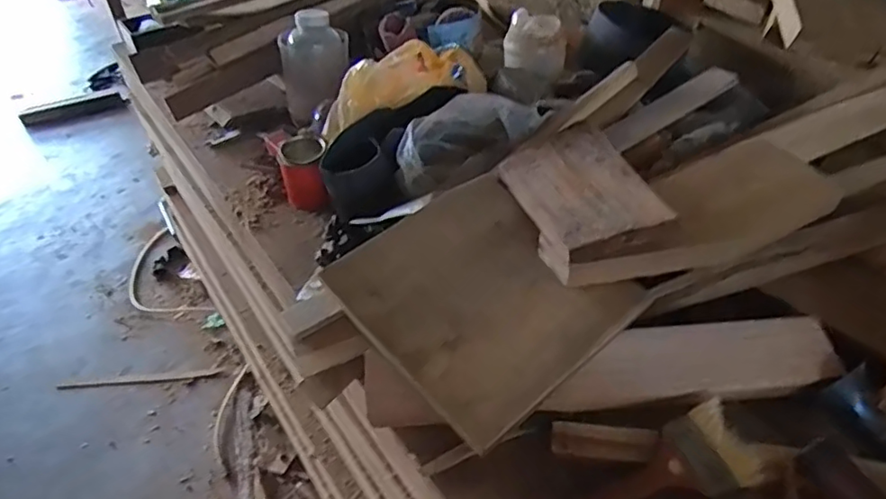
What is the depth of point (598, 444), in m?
0.541
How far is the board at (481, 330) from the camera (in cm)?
61.1
